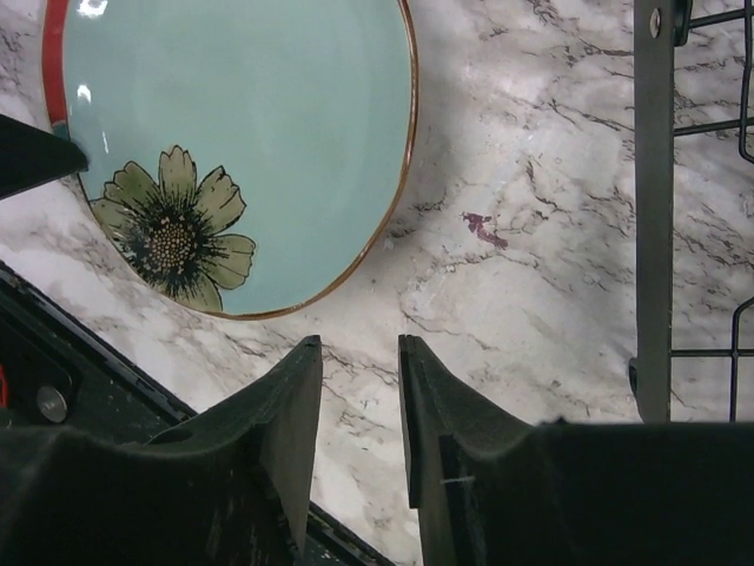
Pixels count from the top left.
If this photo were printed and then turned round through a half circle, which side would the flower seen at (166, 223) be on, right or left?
Right.
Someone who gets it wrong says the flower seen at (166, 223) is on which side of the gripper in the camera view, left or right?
Right.
